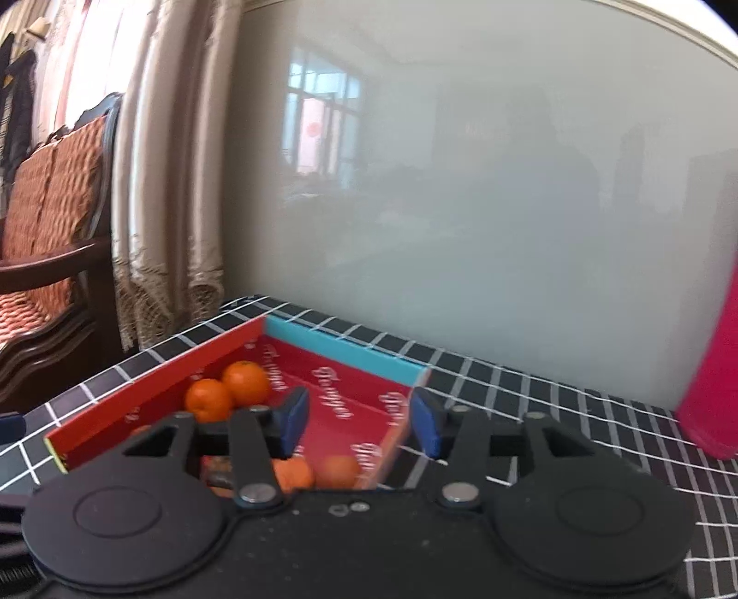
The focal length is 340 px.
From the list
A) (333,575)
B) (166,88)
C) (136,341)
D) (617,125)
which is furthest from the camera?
(136,341)

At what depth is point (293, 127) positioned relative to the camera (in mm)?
467

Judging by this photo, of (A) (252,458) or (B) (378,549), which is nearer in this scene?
(B) (378,549)

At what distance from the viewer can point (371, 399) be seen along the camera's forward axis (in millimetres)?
300

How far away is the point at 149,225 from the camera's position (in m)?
0.451

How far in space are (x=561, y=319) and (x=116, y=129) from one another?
82.9 cm

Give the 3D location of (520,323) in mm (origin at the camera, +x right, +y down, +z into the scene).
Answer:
(208, 13, 414)

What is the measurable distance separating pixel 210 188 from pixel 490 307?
0.451 meters

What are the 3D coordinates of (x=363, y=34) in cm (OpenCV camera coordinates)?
(0.3, -40.4, 37.5)

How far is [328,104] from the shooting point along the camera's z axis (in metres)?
0.434

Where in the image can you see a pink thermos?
(715, 369)

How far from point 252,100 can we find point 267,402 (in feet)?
1.600

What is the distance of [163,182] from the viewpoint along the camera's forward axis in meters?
0.443

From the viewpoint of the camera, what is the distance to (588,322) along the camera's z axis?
1.220ft

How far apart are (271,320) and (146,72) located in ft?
1.490

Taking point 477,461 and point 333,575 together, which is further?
point 477,461

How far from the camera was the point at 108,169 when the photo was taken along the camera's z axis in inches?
19.37

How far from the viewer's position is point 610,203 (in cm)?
32.0
